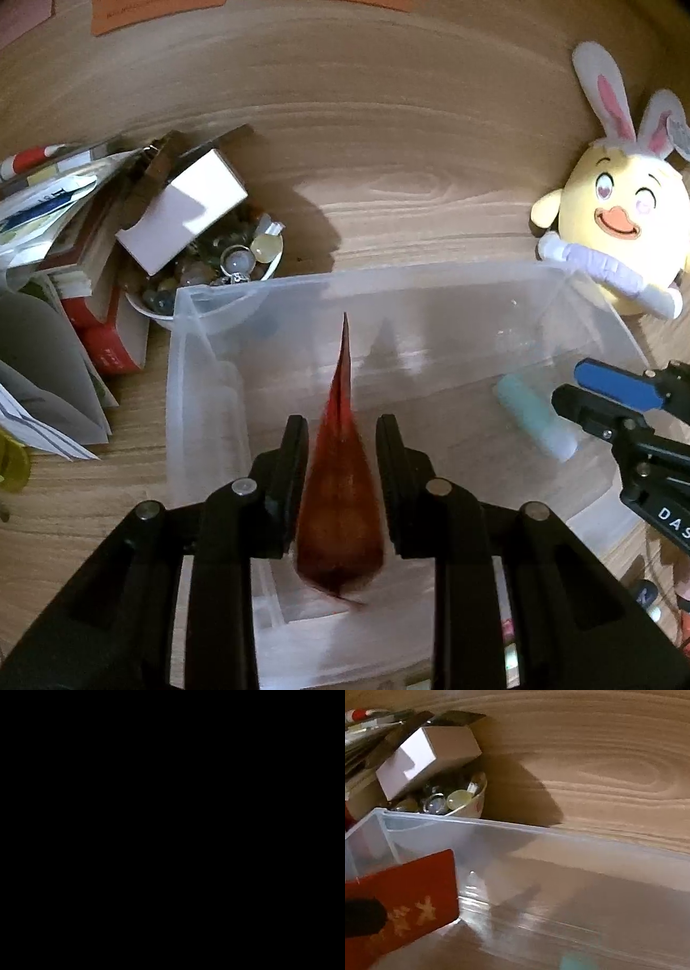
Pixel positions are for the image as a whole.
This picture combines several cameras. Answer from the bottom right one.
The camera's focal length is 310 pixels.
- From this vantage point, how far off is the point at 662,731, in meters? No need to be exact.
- Approx. 0.23 m.
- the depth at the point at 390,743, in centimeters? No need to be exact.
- Approx. 25 cm.
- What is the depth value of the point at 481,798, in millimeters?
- Approx. 283 mm.
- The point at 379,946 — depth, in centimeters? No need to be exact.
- Approx. 18 cm.
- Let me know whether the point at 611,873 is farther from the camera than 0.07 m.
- Yes.
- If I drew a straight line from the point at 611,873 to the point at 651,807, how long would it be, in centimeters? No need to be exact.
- Approx. 13 cm.
